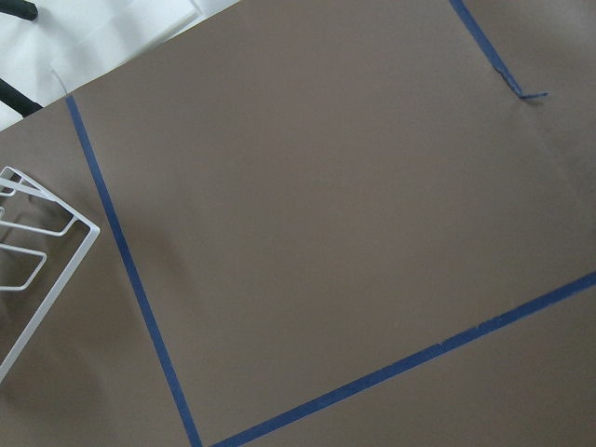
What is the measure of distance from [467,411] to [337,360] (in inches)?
4.47

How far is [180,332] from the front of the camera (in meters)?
0.408

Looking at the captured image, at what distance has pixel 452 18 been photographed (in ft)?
1.366

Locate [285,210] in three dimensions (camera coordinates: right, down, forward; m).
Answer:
(-0.012, -0.014, 0.411)

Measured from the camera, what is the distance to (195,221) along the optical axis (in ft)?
1.393

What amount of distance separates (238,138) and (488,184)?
238 mm

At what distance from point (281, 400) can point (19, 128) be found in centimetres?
40.6

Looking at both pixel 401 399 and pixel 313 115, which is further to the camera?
pixel 313 115

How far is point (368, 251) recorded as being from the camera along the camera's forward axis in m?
0.392

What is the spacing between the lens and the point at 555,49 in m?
0.395

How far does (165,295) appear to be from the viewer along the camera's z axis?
1.368 feet

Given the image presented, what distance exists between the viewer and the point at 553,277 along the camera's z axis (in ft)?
1.191

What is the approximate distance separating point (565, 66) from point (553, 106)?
40 millimetres

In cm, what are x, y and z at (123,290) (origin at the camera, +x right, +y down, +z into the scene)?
(-17.2, 6.3, 42.5)

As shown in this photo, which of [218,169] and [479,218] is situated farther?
[218,169]

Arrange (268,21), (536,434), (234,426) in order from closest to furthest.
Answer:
1. (536,434)
2. (234,426)
3. (268,21)

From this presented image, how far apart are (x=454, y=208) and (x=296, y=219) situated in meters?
0.143

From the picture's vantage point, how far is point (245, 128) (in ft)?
1.419

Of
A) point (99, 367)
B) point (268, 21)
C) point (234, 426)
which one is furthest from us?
point (268, 21)

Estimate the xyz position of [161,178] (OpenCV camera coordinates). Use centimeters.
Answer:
(-13.9, -4.8, 43.9)

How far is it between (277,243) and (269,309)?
0.202 ft

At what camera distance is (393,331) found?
37.7 centimetres

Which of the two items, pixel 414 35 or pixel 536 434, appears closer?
pixel 536 434
